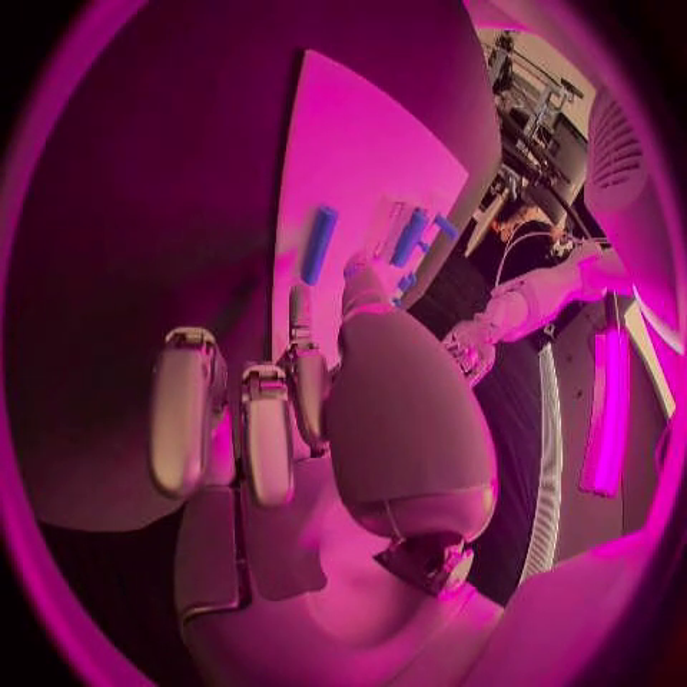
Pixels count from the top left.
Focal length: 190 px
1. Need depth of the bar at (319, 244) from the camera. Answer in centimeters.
I'd say 12.7 centimeters.
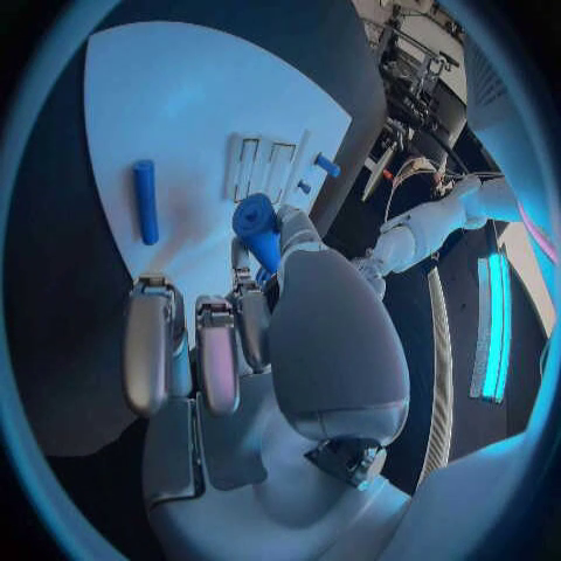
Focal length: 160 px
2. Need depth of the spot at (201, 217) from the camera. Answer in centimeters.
I'd say 14.5 centimeters.
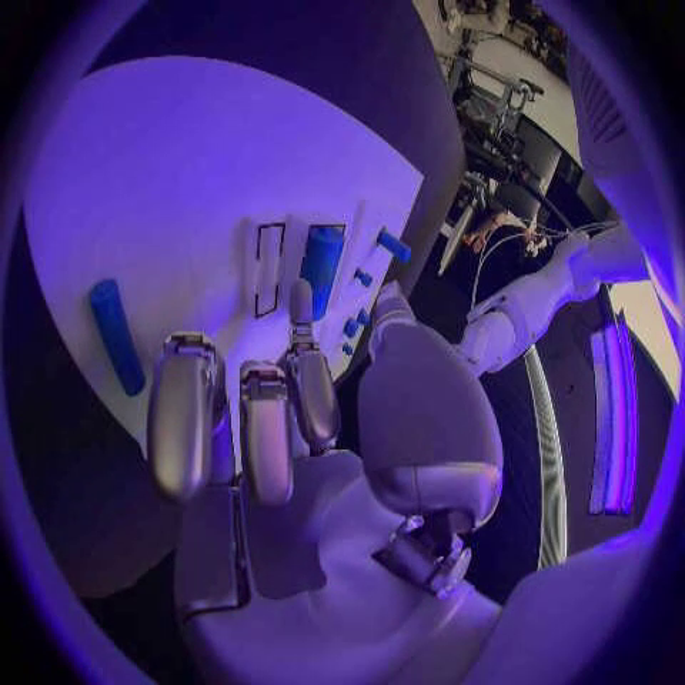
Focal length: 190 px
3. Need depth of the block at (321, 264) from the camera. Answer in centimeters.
I'd say 13.0 centimeters.
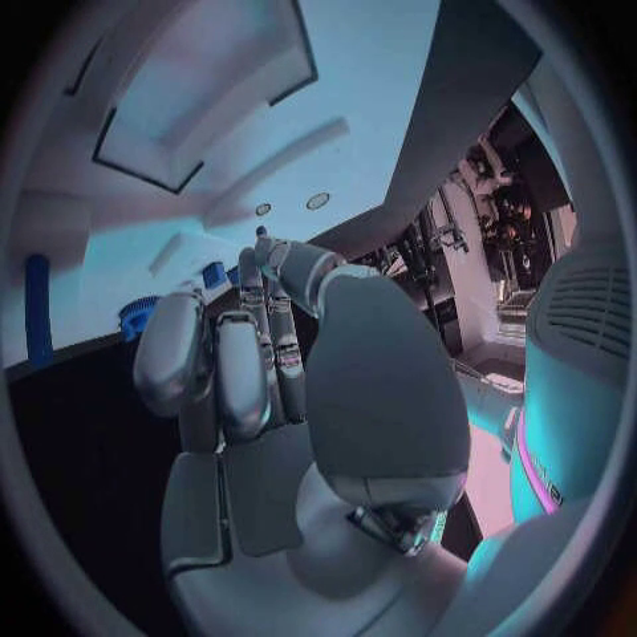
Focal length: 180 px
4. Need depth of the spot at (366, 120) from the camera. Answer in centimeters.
I'd say 8.3 centimeters.
